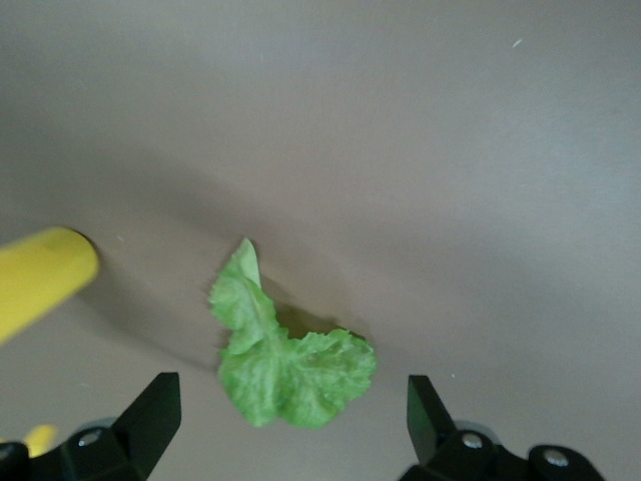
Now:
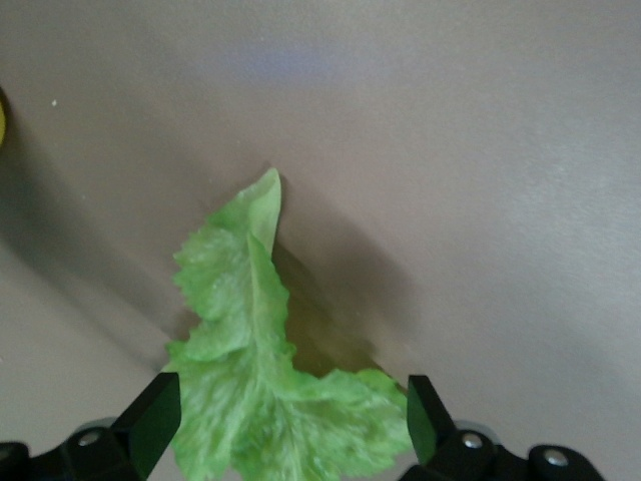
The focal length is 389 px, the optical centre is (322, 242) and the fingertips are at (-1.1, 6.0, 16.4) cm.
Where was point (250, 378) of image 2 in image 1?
[271, 356]
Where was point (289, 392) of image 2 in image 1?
[291, 353]
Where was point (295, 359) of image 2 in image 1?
[289, 335]
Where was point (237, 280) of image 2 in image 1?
[246, 302]
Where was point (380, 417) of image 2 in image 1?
[350, 355]
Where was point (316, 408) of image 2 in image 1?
[314, 362]
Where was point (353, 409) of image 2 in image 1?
[334, 356]
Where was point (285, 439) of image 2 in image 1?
[302, 386]
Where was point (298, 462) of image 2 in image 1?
[314, 397]
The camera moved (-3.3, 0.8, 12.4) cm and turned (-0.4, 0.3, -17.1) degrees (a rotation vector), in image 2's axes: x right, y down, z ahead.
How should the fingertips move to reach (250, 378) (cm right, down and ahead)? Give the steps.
Match in image 1: (271, 356)
Lens distortion: small
With the camera's turn undone = (271, 356) rotated by (0.4, -0.3, 17.1) degrees = (238, 333)
Parallax in y = 333 − 378 = -45 px
Pixels from centre = 333 − 242 = 91 px
Depth = (focal length × move down − pixels from centre × move ahead) / parallax = (389 × 0.8 − 91 × 12.4) / (-45) = (311.2 − 1128.4) / (-45) = -817.2 / (-45) = 18.2 cm
Right of the camera = (x − centre x) × depth / focal length = (250 − 322) × 18.2 / 389 = -3.4 cm
Down from the camera = (y − centre y) × depth / focal length = (378 − 242) × 18.2 / 389 = 6.4 cm
Offset = (right, down, depth) − fingertips = (-3.4, 6.4, 18.2) − (-1.1, 6.0, 16.4) = (-2.3, 0.4, 1.8) cm
Would closing now pinch that exact spot? no
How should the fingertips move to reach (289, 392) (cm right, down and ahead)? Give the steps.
Match in image 1: (291, 353)
Lens distortion: small
With the camera's turn undone = (291, 353) rotated by (0.4, -0.3, 17.1) degrees = (258, 336)
Parallax in y = 336 − 392 = -56 px
Pixels from centre = 336 − 242 = 94 px
Depth = (focal length × move down − pixels from centre × move ahead) / parallax = (389 × 0.8 − 94 × 12.4) / (-56) = (311.2 − 1165.6) / (-56) = -854.4 / (-56) = 15.3 cm
Right of the camera = (x − centre x) × depth / focal length = (289 − 322) × 15.3 / 389 = -1.3 cm
Down from the camera = (y − centre y) × depth / focal length = (392 − 242) × 15.3 / 389 = 5.9 cm
Offset = (right, down, depth) − fingertips = (-1.3, 5.9, 15.3) − (-1.1, 6.0, 16.4) = (-0.2, -0.1, -1.1) cm
Would closing now pinch that exact spot? yes
